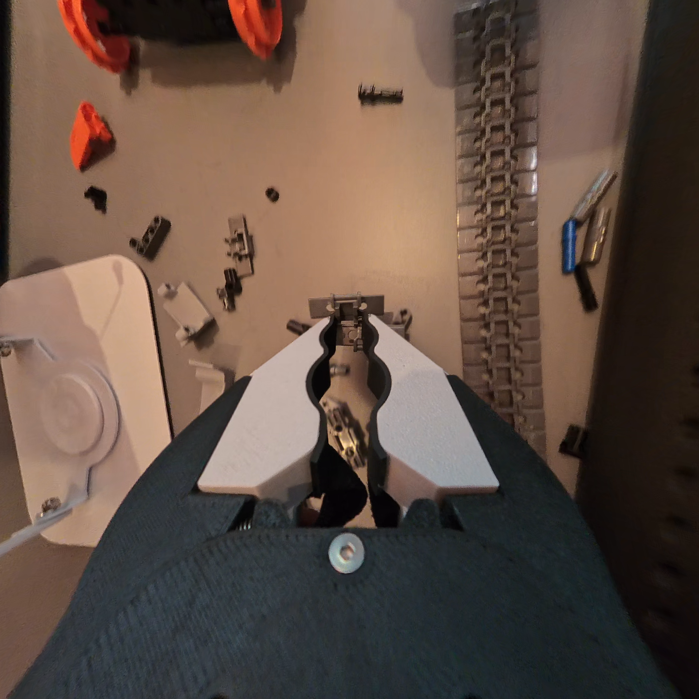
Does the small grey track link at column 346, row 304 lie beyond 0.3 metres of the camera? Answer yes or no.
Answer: No
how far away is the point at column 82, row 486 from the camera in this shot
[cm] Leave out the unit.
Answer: 23.6
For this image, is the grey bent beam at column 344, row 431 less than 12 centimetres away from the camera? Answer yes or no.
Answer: No
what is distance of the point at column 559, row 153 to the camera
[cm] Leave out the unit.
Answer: 14.5
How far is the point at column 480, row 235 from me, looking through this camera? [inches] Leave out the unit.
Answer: 6.2
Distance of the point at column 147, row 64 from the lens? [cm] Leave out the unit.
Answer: 19.9
